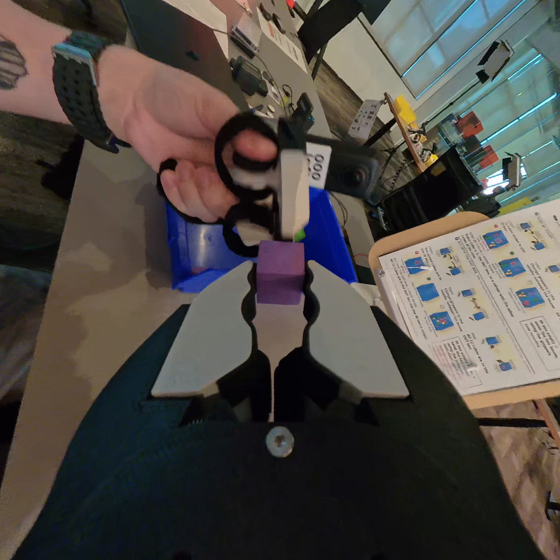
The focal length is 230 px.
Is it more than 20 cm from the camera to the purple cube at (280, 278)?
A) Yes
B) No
B
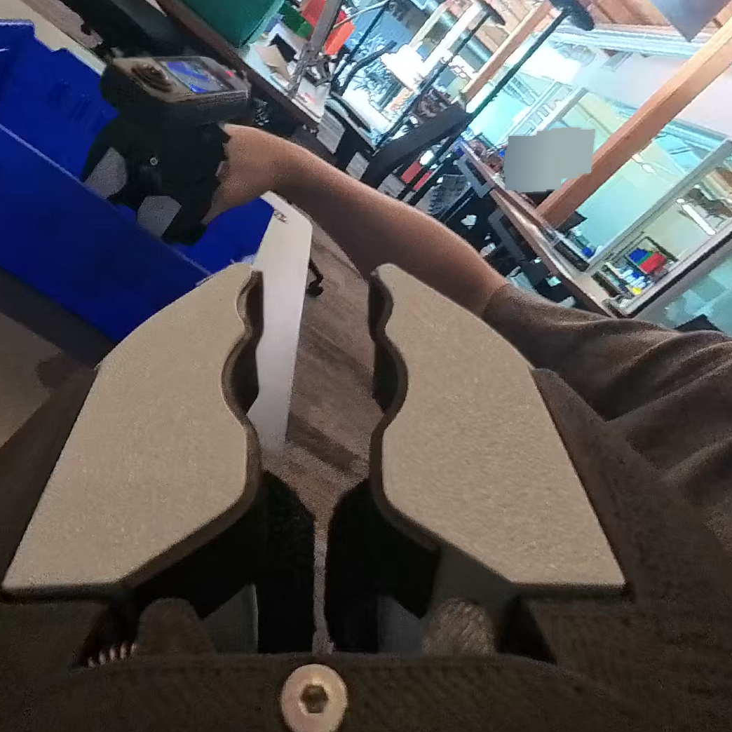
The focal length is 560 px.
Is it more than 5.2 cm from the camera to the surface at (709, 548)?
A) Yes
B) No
A
